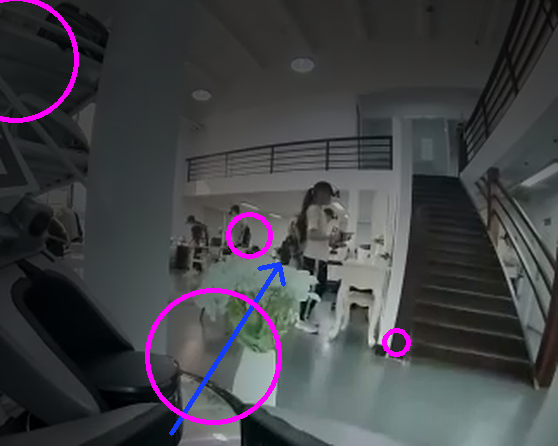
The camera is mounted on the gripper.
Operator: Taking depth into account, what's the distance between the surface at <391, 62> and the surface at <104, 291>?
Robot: 26.2 ft.
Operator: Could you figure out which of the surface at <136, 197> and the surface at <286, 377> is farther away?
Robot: The surface at <286, 377>.
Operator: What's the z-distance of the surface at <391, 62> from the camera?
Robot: 21.0 ft.
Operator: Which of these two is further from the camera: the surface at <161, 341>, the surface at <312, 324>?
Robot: The surface at <312, 324>.
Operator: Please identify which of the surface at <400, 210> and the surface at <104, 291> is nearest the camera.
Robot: The surface at <104, 291>.
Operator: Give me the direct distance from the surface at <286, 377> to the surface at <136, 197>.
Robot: 5.2 ft.
